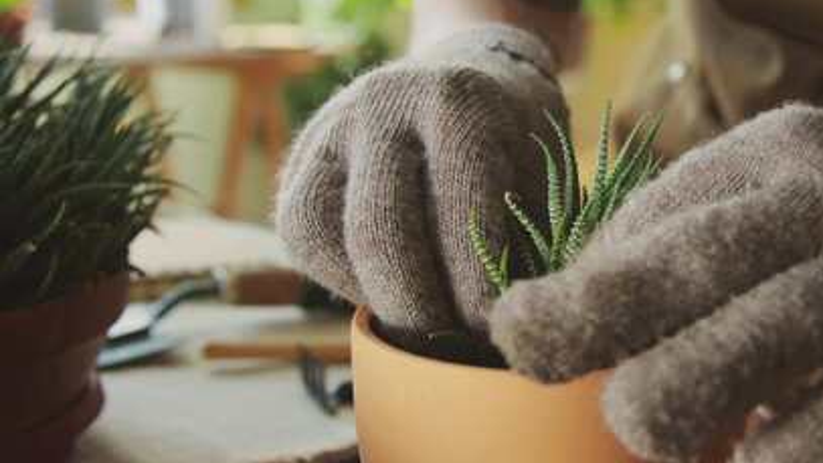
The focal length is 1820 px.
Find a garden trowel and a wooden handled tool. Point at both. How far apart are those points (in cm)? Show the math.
Garden trowel: at (213, 286), depth ≈ 163.6 cm
Wooden handled tool: at (278, 350), depth ≈ 142.7 cm
Offset in the image plane ≈ 9.9 cm
Depth offset = 163.6 - 142.7 = 20.9 cm
Straight-line distance = √(offset in the image plane² + depth offset²) = √(9.9² + 20.9²) = 23.1 cm
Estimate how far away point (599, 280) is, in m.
0.902
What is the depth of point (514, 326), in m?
0.893
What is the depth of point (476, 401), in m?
0.972
